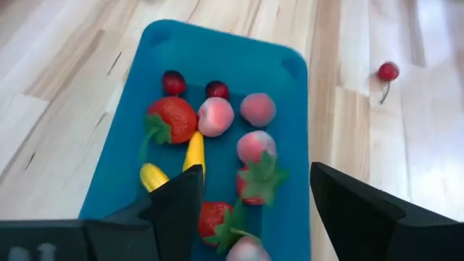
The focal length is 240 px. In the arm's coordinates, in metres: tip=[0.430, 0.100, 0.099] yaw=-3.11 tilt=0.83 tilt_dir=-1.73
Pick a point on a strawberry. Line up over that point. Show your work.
Strawberry: at (259, 177)
Going straight down, the gripper lands at: (229, 201)
Error right in the image: about 0.019 m
Error up in the image: about 0.015 m
Image right, in the arm's axes = (cos(yaw), sin(yaw)) = (cos(-3.11), sin(-3.11)) = (-1.000, -0.032)
Image up, in the arm's axes = (-sin(yaw), cos(yaw)) = (0.032, -1.000)
Move = error right * image right + error up * image up = 0.019 * (-1.000, -0.032) + 0.015 * (0.032, -1.000) = (-0.019, -0.016) m
Target = tip + move = (0.430, 0.100) + (-0.019, -0.016) = (0.411, 0.084) m
Length of the move = sqrt((-0.019)^2 + (-0.016)^2) = 0.025 m
Lined up before the move (within 0.02 m)? 0.025 >= 0.02, so no
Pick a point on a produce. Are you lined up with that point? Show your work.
Produce: at (214, 112)
Going straight down, the gripper lands at: (229, 201)
Error right in the image: about -0.015 m
Error up in the image: about 0.071 m
Image right, in the arm's axes = (cos(yaw), sin(yaw)) = (cos(-3.11), sin(-3.11)) = (-1.000, -0.032)
Image up, in the arm's axes = (-sin(yaw), cos(yaw)) = (0.032, -1.000)
Move = error right * image right + error up * image up = -0.015 * (-1.000, -0.032) + 0.071 * (0.032, -1.000) = (0.017, -0.071) m
Target = tip + move = (0.430, 0.100) + (0.017, -0.071) = (0.447, 0.029) m
Length of the move = sqrt(0.017^2 + (-0.071)^2) = 0.073 m
Lined up (within 0.02 m)? 0.073 >= 0.02, so no
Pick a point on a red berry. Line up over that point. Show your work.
Red berry: at (175, 84)
Going straight down, the gripper lands at: (229, 201)
Error right in the image: about -0.050 m
Error up in the image: about 0.100 m
Image right, in the arm's axes = (cos(yaw), sin(yaw)) = (cos(-3.11), sin(-3.11)) = (-1.000, -0.032)
Image up, in the arm's axes = (-sin(yaw), cos(yaw)) = (0.032, -1.000)
Move = error right * image right + error up * image up = -0.050 * (-1.000, -0.032) + 0.100 * (0.032, -1.000) = (0.053, -0.098) m
Target = tip + move = (0.430, 0.100) + (0.053, -0.098) = (0.483, 0.002) m
Length of the move = sqrt(0.053^2 + (-0.098)^2) = 0.111 m
Lined up before the move (within 0.02 m)? 0.111 >= 0.02, so no
